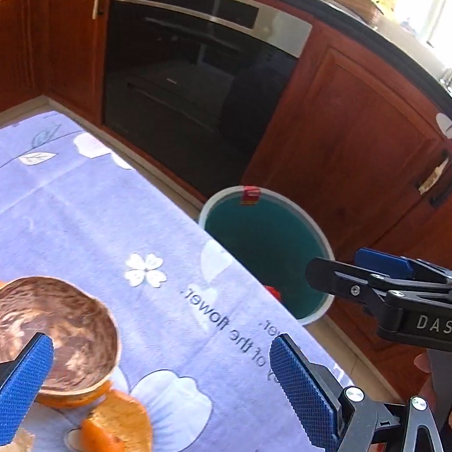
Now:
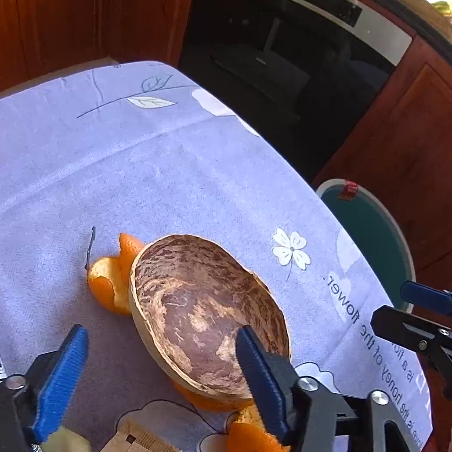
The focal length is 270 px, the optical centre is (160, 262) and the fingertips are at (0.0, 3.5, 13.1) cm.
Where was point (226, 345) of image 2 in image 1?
[76, 358]
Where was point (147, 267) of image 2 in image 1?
[3, 304]
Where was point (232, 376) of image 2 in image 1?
[72, 381]
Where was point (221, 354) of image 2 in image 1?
[69, 365]
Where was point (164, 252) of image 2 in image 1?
[17, 292]
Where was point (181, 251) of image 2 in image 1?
[33, 289]
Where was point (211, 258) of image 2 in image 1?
[60, 291]
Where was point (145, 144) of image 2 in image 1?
[25, 200]
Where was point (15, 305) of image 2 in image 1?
out of view
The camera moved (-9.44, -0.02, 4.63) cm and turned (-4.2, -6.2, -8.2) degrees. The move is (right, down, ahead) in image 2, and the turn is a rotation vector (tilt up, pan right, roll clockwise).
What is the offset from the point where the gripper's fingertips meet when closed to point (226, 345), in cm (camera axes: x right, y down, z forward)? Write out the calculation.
Match in image 1: (76, 358)
Lens distortion: too large to triangulate
Depth by eye ≈ 15.9 cm
Right of the camera ≈ 4.1 cm
Down from the camera ≈ 5.1 cm
From the fingertips = (right, down, depth) - fingertips = (4.1, 5.1, 15.9) - (0.0, 3.5, 13.1) = (4.1, 1.6, 2.8) cm
Between the fingers? no
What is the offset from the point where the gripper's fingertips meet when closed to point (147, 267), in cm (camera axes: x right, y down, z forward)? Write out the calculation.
Match in image 1: (3, 304)
Lens distortion: too large to triangulate
Depth by eye ≈ 14.5 cm
Right of the camera = (x - centre x) × depth / focal length = (147 - 160) × 14.5 / 270 = -0.7 cm
Down from the camera = (y - centre y) × depth / focal length = (267 - 262) × 14.5 / 270 = 0.3 cm
From the fingertips = (right, down, depth) - fingertips = (-0.7, 0.3, 14.5) - (0.0, 3.5, 13.1) = (-0.7, -3.2, 1.4) cm
Between the fingers? no
